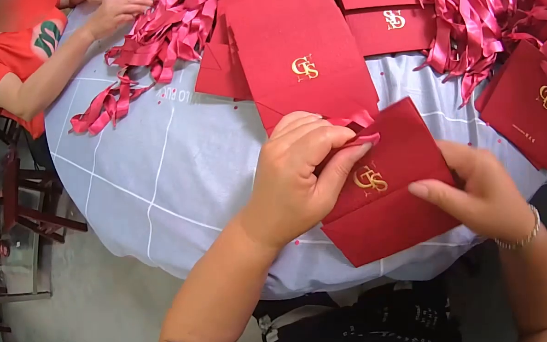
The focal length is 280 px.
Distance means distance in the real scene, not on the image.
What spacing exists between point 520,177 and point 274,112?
0.344m

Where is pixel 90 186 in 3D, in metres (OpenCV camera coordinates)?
(-0.314, 0.015, 0.406)

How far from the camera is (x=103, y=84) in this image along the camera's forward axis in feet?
1.536

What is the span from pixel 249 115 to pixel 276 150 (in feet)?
0.545

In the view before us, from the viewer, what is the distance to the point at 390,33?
34.5 centimetres

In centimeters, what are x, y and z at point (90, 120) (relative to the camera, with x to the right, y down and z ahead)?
(-32.8, -9.5, 41.9)

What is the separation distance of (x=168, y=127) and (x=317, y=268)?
283 mm

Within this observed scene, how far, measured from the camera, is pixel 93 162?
413 mm

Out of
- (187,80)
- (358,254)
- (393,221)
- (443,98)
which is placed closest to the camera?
(393,221)

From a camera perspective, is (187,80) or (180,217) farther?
(187,80)

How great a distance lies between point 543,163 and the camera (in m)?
0.265

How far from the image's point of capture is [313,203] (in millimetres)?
219

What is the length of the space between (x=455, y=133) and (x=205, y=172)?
33.3 cm

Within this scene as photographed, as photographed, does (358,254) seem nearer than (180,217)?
Yes

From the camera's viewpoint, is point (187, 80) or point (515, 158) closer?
point (515, 158)

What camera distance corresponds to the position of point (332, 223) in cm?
28.0

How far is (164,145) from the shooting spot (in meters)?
0.386

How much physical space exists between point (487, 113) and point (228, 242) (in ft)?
1.210

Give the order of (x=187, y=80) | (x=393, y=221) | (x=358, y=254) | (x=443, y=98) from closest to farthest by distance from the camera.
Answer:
1. (x=393, y=221)
2. (x=358, y=254)
3. (x=443, y=98)
4. (x=187, y=80)

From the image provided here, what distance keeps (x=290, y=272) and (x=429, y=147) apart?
0.656ft

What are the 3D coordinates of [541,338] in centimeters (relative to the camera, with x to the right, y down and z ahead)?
(28.0, 17.7, 15.8)

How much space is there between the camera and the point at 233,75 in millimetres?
364

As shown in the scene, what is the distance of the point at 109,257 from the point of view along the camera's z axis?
1.280 m
